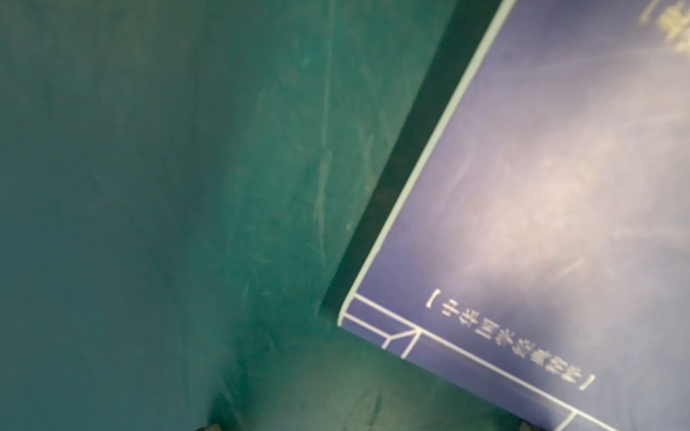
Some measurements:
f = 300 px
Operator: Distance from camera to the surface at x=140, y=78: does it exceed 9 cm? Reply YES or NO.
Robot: NO
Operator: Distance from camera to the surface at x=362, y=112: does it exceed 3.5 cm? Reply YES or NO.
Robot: YES
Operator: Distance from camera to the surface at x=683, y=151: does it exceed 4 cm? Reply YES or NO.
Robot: YES
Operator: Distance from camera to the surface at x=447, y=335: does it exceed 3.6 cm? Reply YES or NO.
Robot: YES
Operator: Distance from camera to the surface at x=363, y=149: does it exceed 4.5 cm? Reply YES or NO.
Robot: YES
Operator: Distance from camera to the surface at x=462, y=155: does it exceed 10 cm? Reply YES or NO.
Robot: NO
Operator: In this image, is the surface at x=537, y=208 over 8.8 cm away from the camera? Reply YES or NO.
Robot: NO
